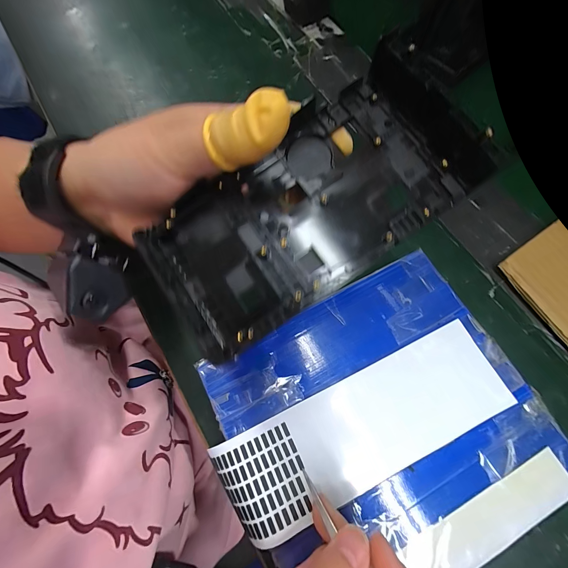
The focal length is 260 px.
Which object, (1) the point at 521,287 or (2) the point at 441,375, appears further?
(1) the point at 521,287

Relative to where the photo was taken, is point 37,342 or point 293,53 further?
point 293,53

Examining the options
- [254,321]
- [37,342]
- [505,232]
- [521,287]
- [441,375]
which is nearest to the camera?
[254,321]

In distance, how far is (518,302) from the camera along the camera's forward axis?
21.8cm

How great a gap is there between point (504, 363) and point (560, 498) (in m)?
0.087

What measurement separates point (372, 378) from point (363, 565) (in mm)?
96

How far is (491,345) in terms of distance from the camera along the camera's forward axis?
0.646 feet

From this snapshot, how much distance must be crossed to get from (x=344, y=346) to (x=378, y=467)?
0.081 meters

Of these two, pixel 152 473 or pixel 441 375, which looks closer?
pixel 152 473

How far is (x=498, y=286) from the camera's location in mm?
222

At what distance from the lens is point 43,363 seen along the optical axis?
0.142 meters

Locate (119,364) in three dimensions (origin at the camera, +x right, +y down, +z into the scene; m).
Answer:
(-0.148, 0.072, 0.236)

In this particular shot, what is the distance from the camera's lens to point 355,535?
0.135m

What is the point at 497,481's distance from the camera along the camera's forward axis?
0.575 ft

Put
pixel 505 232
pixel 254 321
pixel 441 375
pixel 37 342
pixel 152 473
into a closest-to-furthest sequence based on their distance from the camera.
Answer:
1. pixel 254 321
2. pixel 37 342
3. pixel 152 473
4. pixel 441 375
5. pixel 505 232

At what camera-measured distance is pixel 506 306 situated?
21.8cm

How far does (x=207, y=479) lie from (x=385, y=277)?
25.1 cm

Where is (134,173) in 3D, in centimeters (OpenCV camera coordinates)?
(-6.3, -4.6, 11.0)

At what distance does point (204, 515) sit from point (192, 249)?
0.880 feet

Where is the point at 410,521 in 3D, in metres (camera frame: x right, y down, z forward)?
(0.082, 0.153, 0.171)

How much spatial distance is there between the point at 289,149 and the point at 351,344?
0.463ft

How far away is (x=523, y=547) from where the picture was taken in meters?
0.168

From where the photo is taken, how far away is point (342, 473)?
0.571ft
